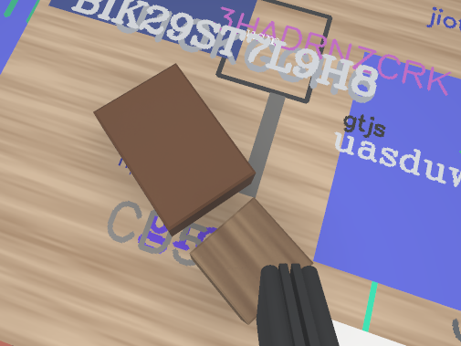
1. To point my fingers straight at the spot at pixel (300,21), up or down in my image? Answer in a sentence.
To aim directly at the spot at pixel (300,21), the end effector must shift, in its own camera frame, up.
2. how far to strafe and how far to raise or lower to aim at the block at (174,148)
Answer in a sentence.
Depth aside, aligning with the block at (174,148) needs a move of 1.4 in left and 0.0 in up.
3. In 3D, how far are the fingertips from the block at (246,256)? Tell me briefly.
Distance from the fingertips to the block at (246,256): 1.8 in.
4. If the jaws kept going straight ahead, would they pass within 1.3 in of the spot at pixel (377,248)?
no
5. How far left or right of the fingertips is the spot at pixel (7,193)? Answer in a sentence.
In the left-right direction, the spot at pixel (7,193) is displaced from the claw by 4.5 in left.
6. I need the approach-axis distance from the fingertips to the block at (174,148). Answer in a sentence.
The axial distance from the jaws to the block at (174,148) is 3.1 in.
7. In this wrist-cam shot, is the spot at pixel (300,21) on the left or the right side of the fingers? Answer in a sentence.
Measured against the claw, the spot at pixel (300,21) lies right.
